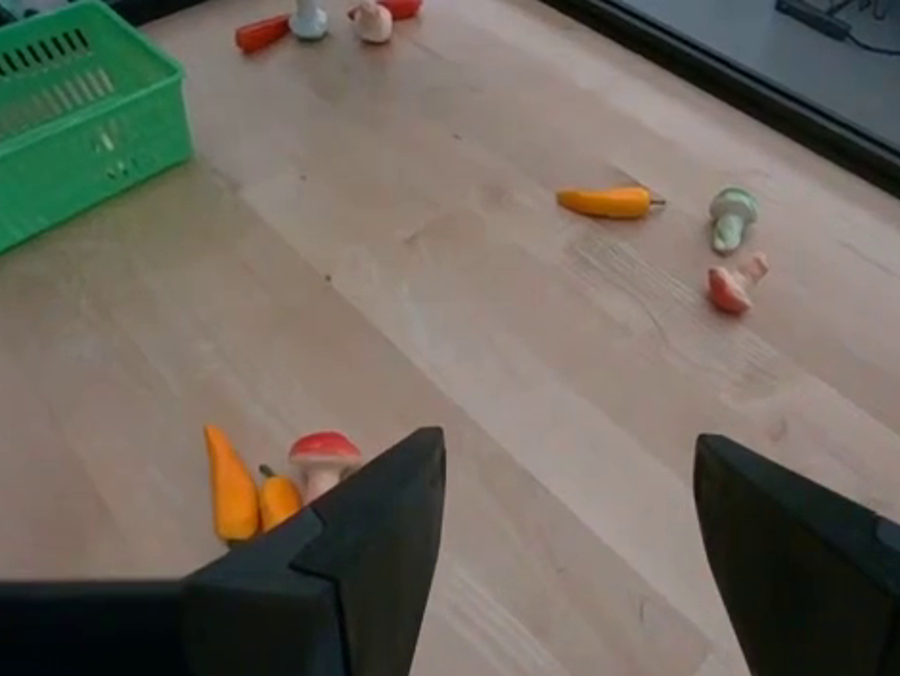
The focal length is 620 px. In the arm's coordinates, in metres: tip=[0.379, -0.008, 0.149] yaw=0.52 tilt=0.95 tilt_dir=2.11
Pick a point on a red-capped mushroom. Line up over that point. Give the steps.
Red-capped mushroom: pixel (324, 450)
Spot straight below the gripper: (557, 626)
Error right in the image ≈ -0.095 m
Error up in the image ≈ 0.062 m
Image right, in the arm's axes = (cos(yaw), sin(yaw)) = (cos(0.52), sin(0.52)) = (0.868, 0.497)
Image up, in the arm's axes = (-sin(yaw), cos(yaw)) = (-0.497, 0.868)
Move = error right × image right + error up × image up = -0.095 × (0.868, 0.497) + 0.062 × (-0.497, 0.868) = (-0.113, 0.007) m
Goal = tip + move = (0.379, -0.008) + (-0.113, 0.007) = (0.266, -0.001) m
Length of the move = √((-0.113)² + 0.007²) = 0.113 m
Lined up already (within 0.02 m)? 0.113 ≥ 0.02, so no
